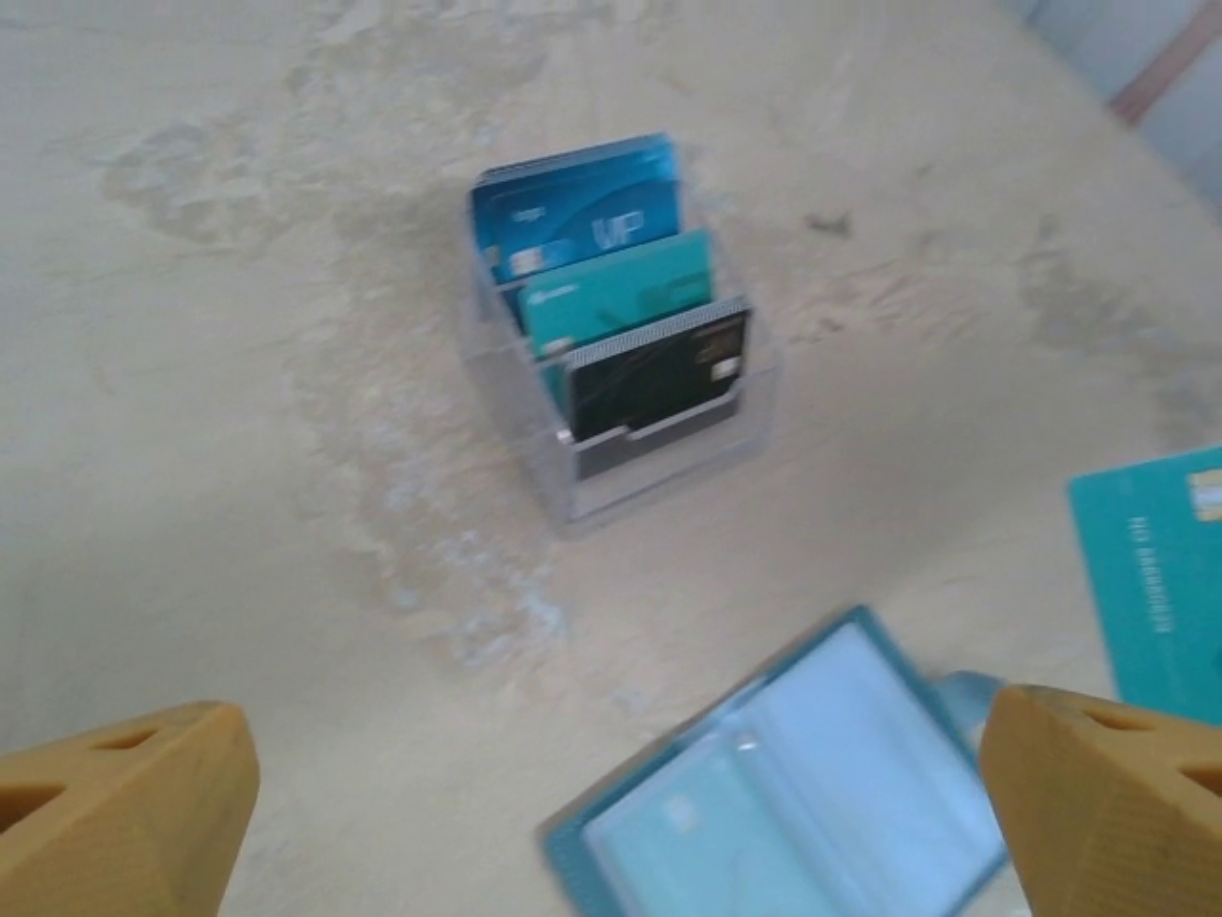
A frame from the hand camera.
Input: what move in the camera's directions, left/right, up/down and forward/back, gets the teal credit card at (579,304) to where the blue credit card at (558,211) is? A rough figure will do.
Output: 8 mm to the left, 36 mm up, 0 mm forward
Input: Considering only width, is the blue credit card at (558,211) narrow enough to pass between fingers opened to 23 mm?
Output: Nope
